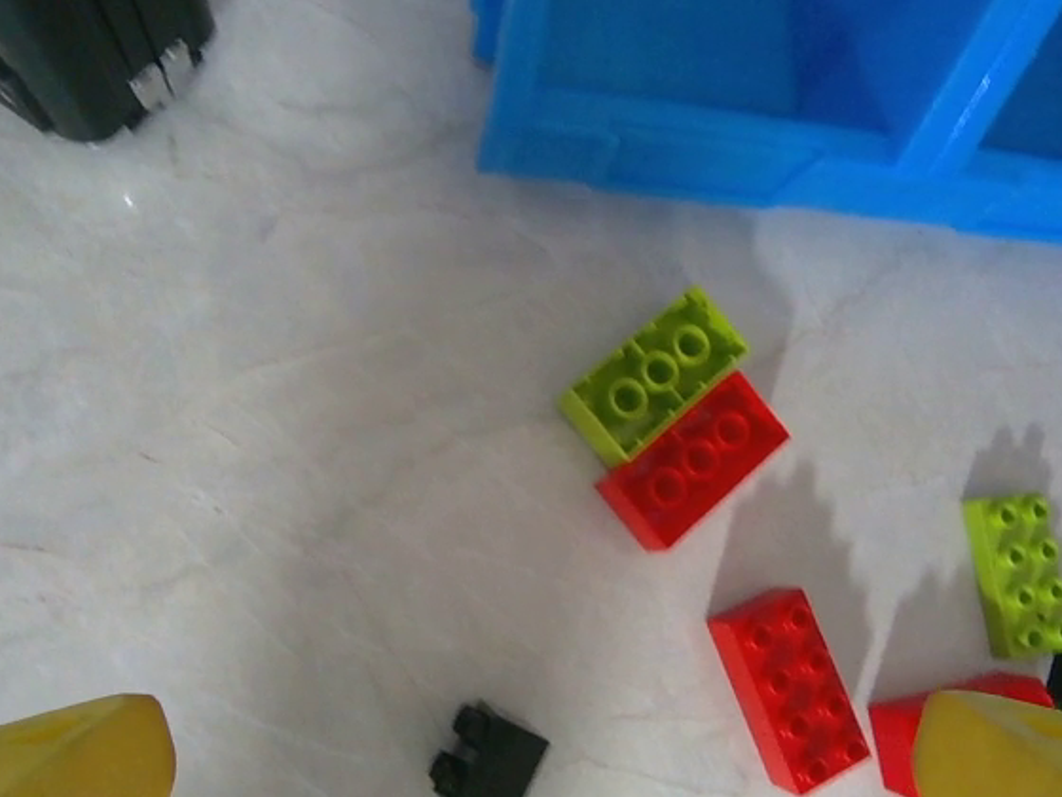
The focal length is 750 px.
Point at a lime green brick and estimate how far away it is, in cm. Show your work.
Location: (687, 348)
Endpoints: (585, 436), (726, 318)
Apparent size = sqrt((726 - 585)^2 + (436 - 318)^2) = 184 px
Actual size ≈ 6.7 cm
Distance = focal length * actual size / apparent size = 750 * 6.7 / 184 = 27.3 cm
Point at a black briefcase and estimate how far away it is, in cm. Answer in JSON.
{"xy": [84, 67], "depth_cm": 20.1}
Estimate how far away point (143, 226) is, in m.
0.250
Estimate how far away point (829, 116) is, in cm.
28.8
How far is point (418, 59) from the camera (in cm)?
28.2
